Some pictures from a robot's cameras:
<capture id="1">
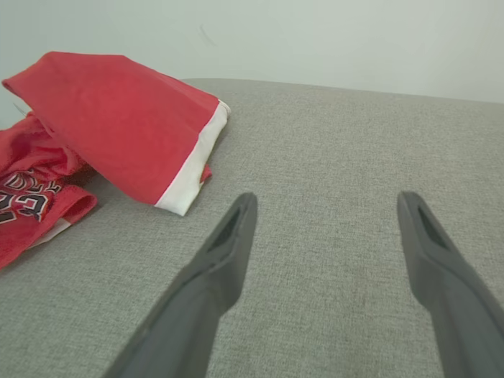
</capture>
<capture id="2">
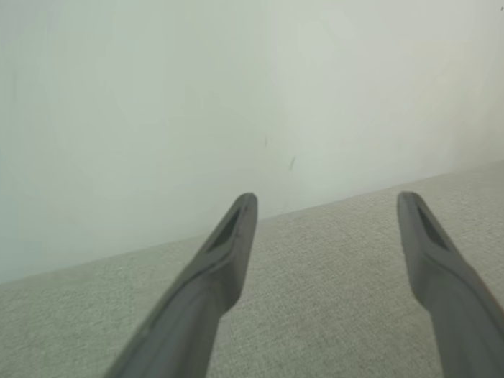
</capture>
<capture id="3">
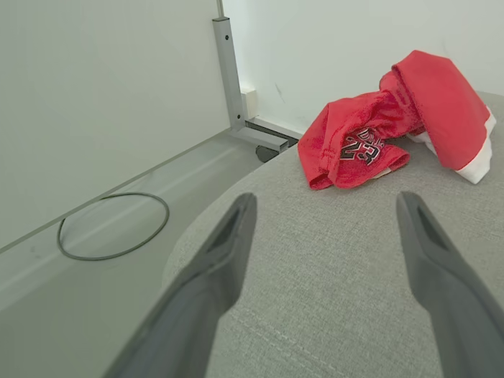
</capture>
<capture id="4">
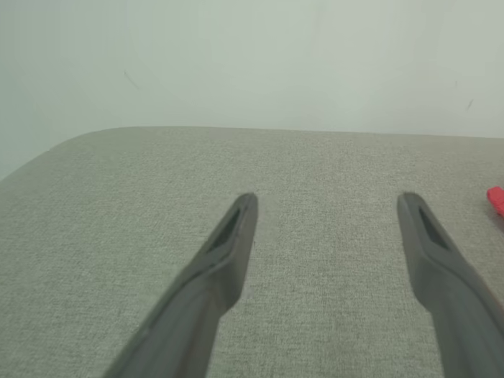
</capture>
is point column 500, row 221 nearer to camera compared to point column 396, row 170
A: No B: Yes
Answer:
B
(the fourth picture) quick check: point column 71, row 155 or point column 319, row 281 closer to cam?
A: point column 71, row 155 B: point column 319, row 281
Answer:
B
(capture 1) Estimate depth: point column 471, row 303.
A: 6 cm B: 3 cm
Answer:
A
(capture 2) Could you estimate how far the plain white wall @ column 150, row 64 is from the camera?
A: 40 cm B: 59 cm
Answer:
A
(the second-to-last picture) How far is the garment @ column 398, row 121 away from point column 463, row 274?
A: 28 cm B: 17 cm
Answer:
A
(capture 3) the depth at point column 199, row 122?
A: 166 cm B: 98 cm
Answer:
B
